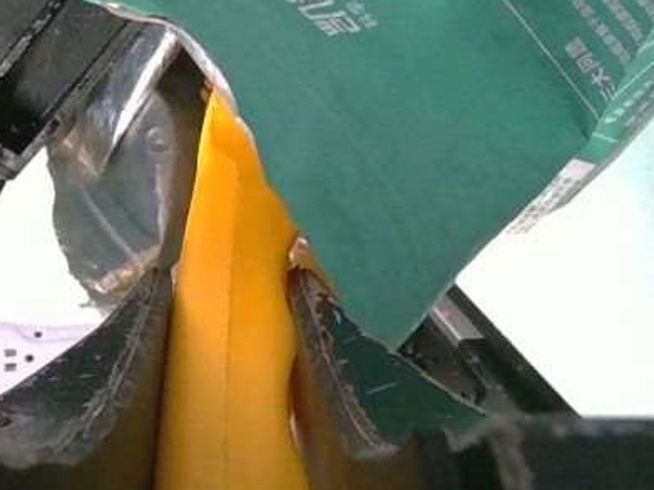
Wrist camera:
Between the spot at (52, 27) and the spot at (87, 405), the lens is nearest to the spot at (87, 405).
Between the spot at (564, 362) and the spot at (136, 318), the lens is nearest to the spot at (136, 318).
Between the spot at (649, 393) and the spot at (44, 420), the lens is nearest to the spot at (44, 420).
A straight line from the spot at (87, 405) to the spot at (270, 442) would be 1.5 inches long.
